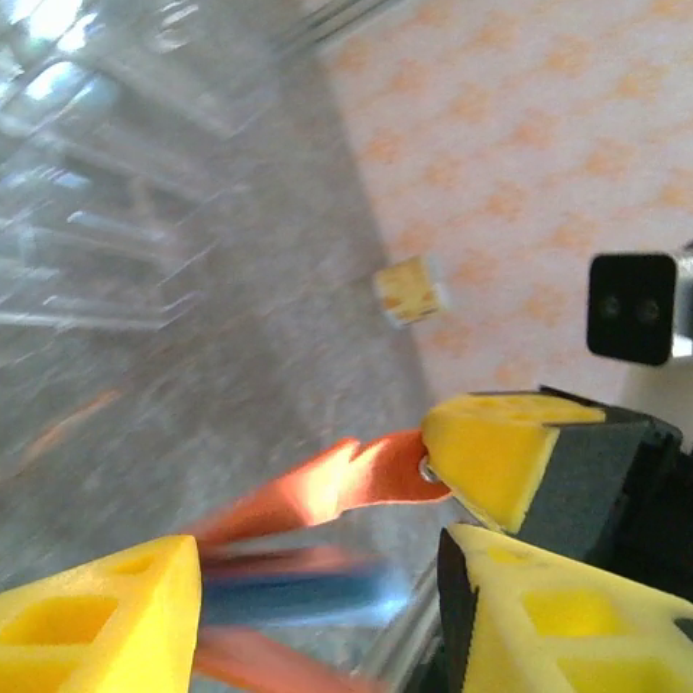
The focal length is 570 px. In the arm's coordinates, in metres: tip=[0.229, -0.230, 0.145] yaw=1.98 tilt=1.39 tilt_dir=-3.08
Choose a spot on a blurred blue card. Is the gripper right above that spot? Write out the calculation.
Blurred blue card: at (282, 595)
Going straight down, the gripper lands: left of the image
Gap right in the image ≈ 0.013 m
Gap up in the image ≈ 0.000 m
Image right, in the arm's axes = (cos(yaw), sin(yaw)) = (cos(1.98), sin(1.98)) = (-0.398, 0.917)
Image up, in the arm's axes = (-sin(yaw), cos(yaw)) = (-0.917, -0.398)
Move = gap right · image right + gap up · image up = 0.013 · (-0.398, 0.917) + 0.000 · (-0.917, -0.398) = (-0.005, 0.012) m
Target = tip + move = (0.229, -0.230) + (-0.005, 0.012) = (0.224, -0.218) m
Distance to move = √((-0.005)² + 0.012²) = 0.013 m
Lined up (within 0.02 m)? 0.013 < 0.02, so yes
